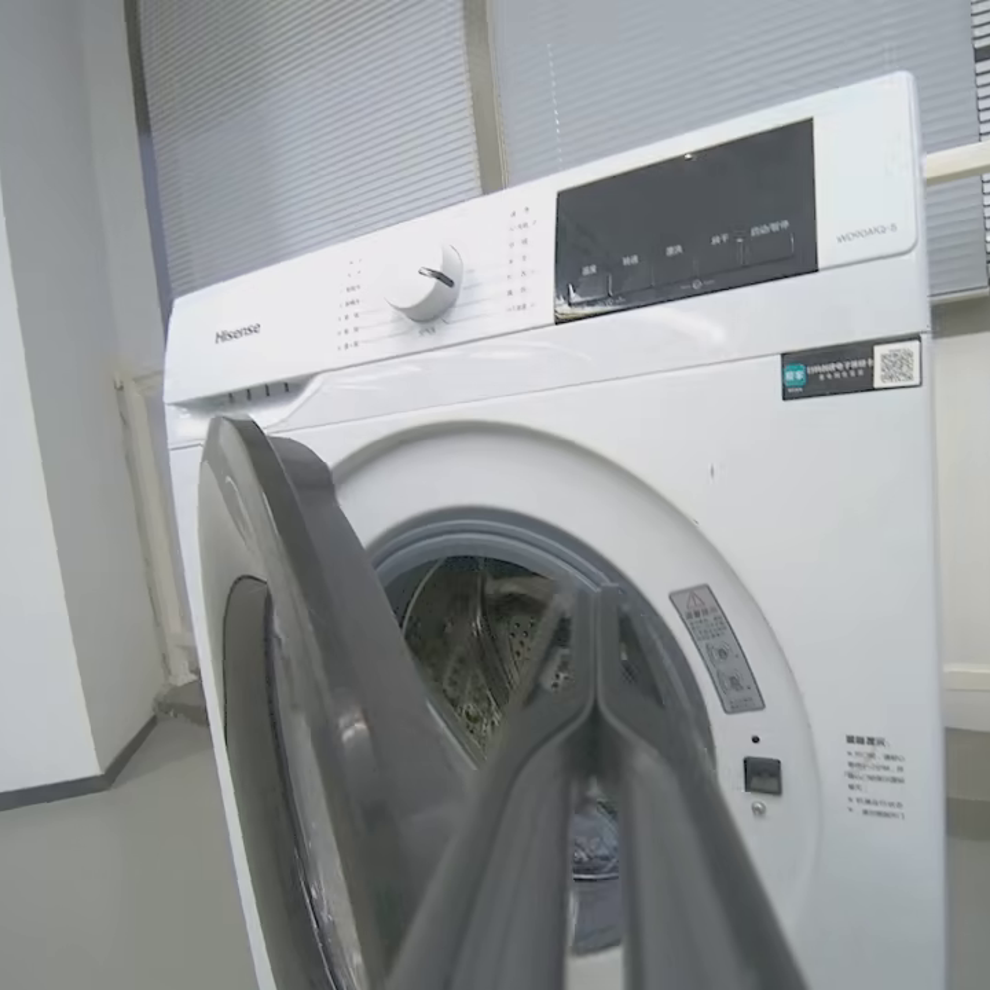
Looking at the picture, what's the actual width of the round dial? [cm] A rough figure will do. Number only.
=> 5
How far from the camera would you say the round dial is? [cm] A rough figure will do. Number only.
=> 41
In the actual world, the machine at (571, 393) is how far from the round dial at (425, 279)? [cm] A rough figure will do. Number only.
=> 12
